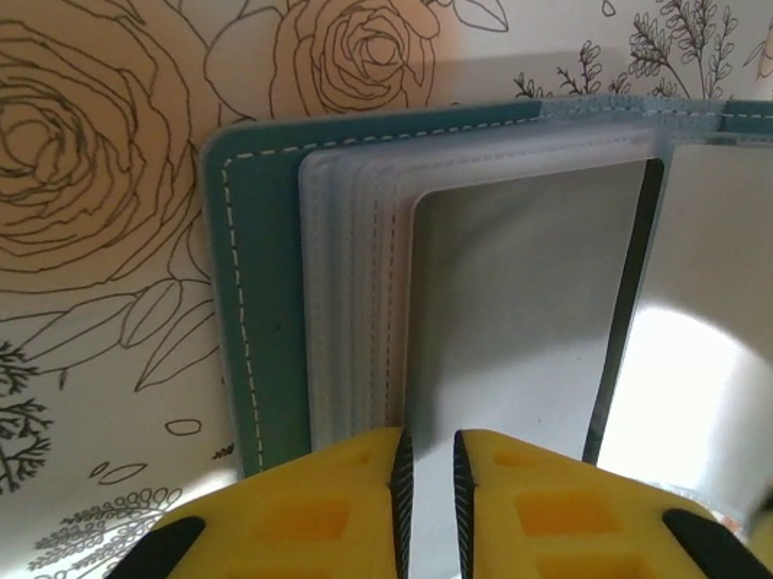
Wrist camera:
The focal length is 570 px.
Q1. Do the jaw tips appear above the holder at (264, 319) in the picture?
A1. no

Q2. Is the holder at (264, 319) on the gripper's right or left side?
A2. left

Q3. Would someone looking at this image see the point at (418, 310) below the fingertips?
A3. no

